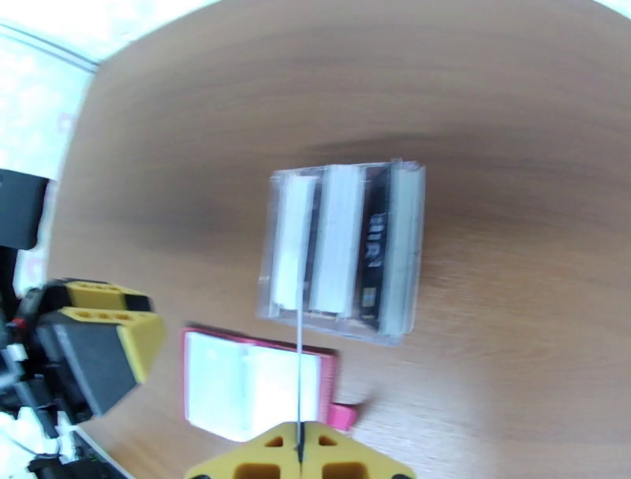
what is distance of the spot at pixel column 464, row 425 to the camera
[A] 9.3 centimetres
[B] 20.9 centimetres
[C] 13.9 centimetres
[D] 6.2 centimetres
B
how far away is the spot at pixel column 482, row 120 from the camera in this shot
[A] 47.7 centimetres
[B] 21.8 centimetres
B
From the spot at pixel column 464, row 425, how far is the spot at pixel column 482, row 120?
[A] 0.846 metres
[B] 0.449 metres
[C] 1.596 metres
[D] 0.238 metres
D
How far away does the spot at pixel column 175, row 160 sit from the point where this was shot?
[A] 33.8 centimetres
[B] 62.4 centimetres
A
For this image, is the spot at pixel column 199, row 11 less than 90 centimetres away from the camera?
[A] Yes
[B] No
A
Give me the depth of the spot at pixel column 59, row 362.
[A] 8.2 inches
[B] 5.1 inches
B
